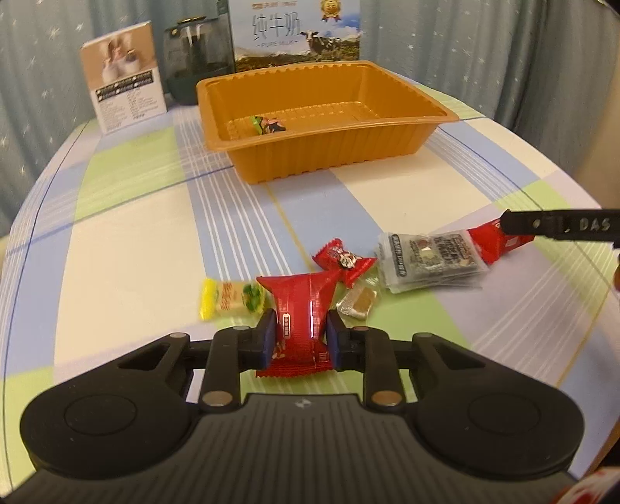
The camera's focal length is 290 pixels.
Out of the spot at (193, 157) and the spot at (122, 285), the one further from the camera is the spot at (193, 157).
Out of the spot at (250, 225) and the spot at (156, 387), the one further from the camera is the spot at (250, 225).
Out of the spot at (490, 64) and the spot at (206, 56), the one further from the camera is the spot at (490, 64).
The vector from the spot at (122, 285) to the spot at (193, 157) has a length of 19 centimetres.
